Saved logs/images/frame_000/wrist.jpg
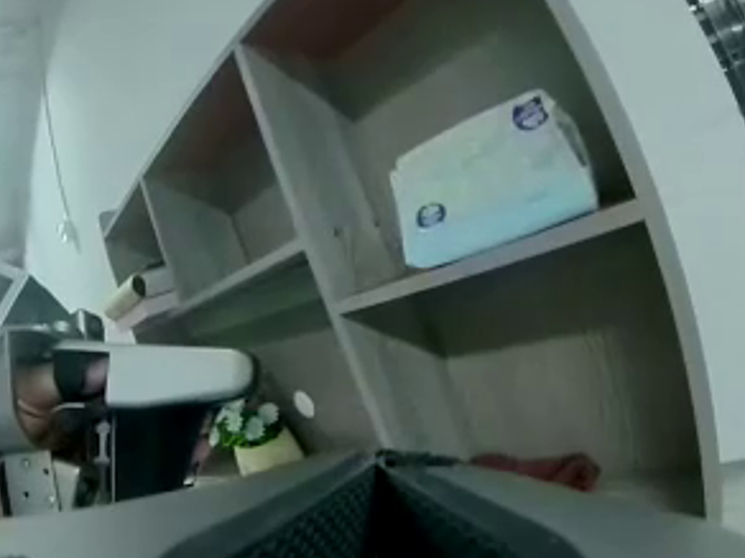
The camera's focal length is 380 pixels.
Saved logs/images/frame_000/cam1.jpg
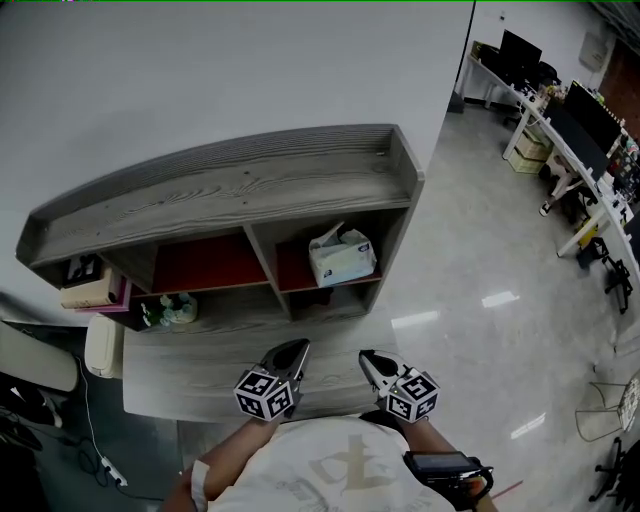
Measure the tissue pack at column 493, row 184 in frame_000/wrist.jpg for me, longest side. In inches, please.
About 5.3 inches.

